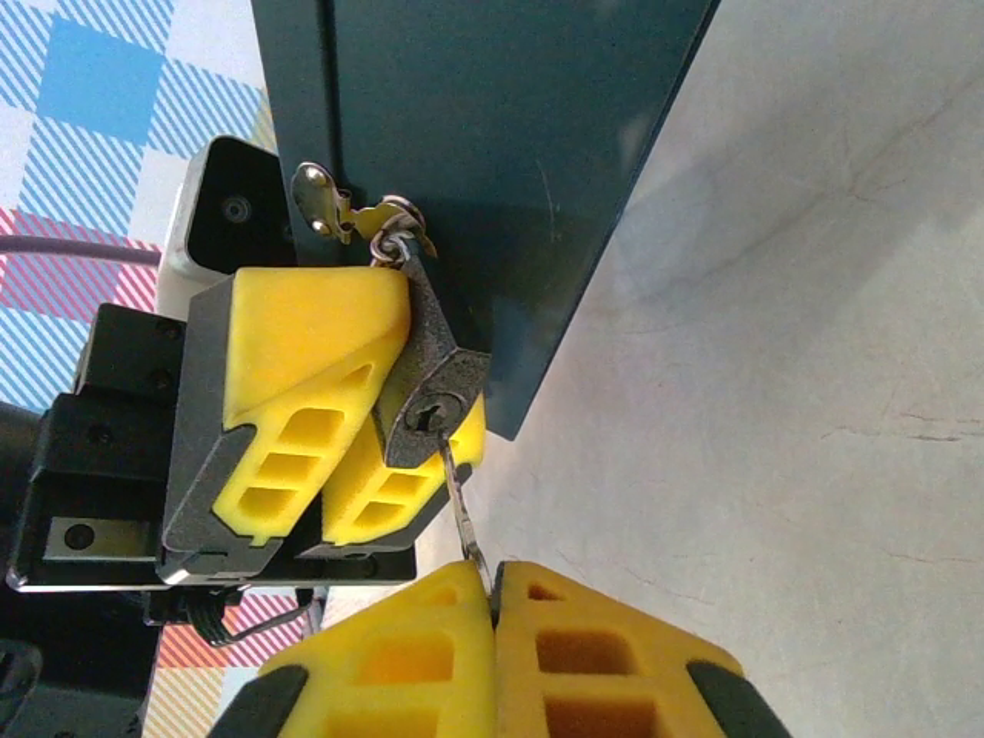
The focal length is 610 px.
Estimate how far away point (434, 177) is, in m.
0.115
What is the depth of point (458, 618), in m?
0.073
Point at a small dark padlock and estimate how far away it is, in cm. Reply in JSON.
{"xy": [435, 383], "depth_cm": 10.4}
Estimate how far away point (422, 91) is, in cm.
10.3
